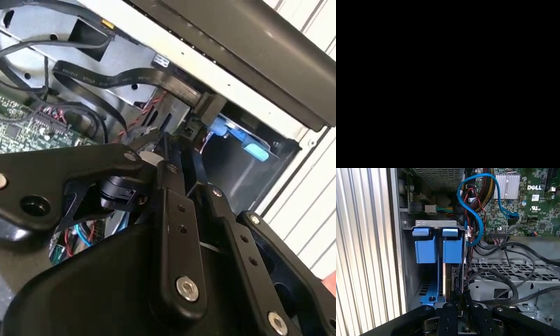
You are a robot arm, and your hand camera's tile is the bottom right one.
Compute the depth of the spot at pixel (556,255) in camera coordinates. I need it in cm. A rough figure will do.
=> about 30 cm
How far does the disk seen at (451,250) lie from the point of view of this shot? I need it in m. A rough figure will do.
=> about 0.15 m
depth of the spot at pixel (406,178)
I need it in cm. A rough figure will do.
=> about 15 cm
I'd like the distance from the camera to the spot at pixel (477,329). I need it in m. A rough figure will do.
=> about 0.08 m
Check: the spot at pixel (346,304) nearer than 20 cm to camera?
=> no
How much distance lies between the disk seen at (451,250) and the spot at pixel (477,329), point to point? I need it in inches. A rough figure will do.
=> about 3 in
